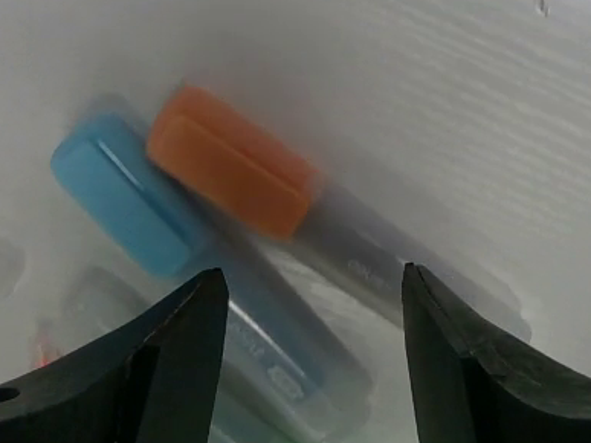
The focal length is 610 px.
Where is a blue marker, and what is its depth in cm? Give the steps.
Pixel: (281, 349)
Endpoints: (73, 130), (355, 427)
Size in pixels = √((355 − 73)² + (427 − 130)²) = 410 px
True size ≈ 12.7 cm
Depth = focal length × true size ÷ size in pixels = 610 × 12.7 ÷ 410 = 18.9 cm
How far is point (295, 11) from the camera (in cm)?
15.7
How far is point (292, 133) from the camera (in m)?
0.168
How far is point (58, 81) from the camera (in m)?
0.167
